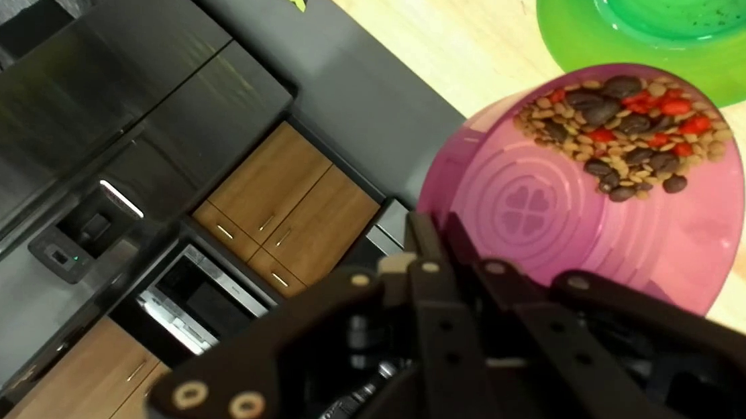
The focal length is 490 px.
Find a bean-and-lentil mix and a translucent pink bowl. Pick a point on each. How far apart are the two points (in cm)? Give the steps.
Bean-and-lentil mix: pixel (628, 124), depth ≈ 18.9 cm
Translucent pink bowl: pixel (657, 243), depth ≈ 19.8 cm
Offset in the image plane ≈ 5.0 cm
Depth offset = 19.8 - 18.9 = 0.9 cm
Total distance = sqrt(offset in the image plane^2 + depth offset^2) = sqrt(5.0^2 + 0.9^2) = 5.1 cm
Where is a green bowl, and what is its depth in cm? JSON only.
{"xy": [666, 10], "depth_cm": 27.7}
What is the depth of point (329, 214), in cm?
267.5
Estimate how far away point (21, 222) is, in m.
1.880
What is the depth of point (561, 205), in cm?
20.8
